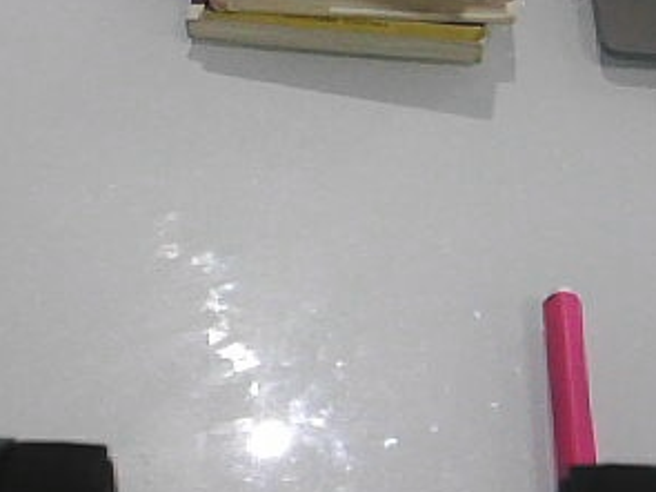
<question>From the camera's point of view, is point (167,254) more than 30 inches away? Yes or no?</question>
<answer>No.</answer>
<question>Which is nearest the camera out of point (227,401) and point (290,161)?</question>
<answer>Point (227,401).</answer>
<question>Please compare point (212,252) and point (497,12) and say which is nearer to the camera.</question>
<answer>Point (212,252).</answer>
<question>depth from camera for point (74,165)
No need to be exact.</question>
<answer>20 inches.</answer>
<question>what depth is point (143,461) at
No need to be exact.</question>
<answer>16 inches.</answer>
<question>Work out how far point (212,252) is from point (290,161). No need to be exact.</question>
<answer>3 inches.</answer>
